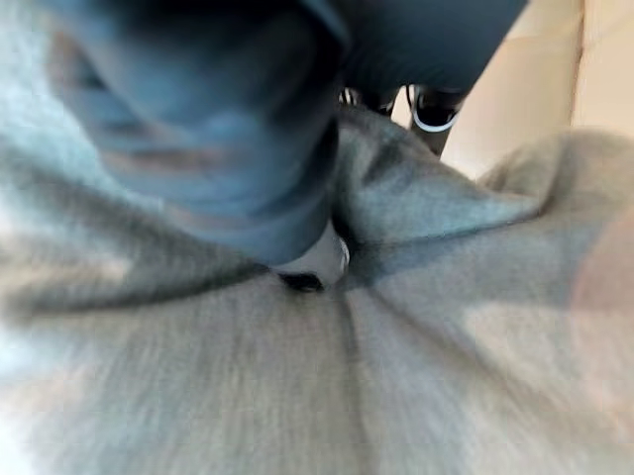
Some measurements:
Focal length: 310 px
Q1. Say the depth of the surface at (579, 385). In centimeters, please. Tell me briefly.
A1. 8.6 centimetres.

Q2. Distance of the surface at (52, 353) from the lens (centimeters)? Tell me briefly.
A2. That's 8.1 centimetres.

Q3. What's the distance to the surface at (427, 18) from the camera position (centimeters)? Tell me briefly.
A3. I'd say 6.2 centimetres.

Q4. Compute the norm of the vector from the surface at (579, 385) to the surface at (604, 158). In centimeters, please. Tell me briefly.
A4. I'd say 7.6 centimetres.

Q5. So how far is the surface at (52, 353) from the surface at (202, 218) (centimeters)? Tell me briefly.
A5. Just about 5.5 centimetres.

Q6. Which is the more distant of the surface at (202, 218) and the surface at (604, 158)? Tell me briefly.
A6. The surface at (604, 158) is deeper.

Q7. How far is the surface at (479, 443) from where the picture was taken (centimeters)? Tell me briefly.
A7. Estimated at 8.1 centimetres.

